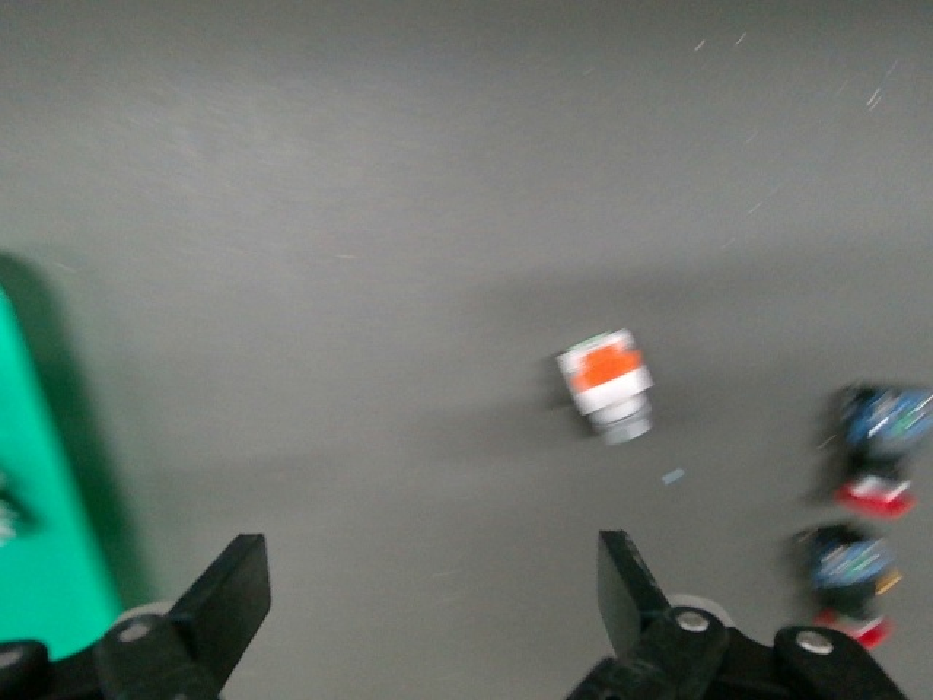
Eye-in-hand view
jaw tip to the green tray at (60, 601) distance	37.0 centimetres.
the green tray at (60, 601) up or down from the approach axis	Down.
